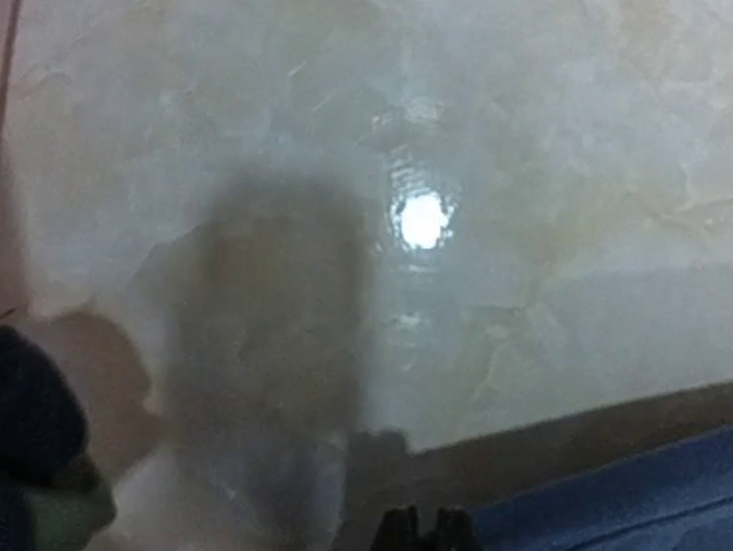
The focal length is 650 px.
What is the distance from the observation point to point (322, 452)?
0.15 meters

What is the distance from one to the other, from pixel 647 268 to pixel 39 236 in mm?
146

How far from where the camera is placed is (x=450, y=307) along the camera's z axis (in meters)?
0.15

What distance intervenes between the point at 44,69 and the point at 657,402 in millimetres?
171

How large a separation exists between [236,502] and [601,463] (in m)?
0.09

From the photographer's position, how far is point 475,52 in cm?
14.3

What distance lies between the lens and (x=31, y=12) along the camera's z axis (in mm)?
141

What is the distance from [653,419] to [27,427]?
5.33 inches

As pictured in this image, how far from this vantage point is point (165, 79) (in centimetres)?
14.3

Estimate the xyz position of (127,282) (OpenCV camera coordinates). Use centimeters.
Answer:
(-5.5, 0.2, 14.5)

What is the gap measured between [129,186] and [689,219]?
13.5 centimetres

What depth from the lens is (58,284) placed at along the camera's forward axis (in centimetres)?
14.4

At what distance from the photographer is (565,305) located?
0.15 meters

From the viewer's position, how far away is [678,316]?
147 mm

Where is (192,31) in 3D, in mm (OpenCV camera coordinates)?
(-42, -56, 142)

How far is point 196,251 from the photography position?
0.14 metres

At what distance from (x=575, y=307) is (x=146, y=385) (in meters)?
0.10

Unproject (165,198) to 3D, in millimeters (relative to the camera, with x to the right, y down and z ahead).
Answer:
(-46, -17, 144)
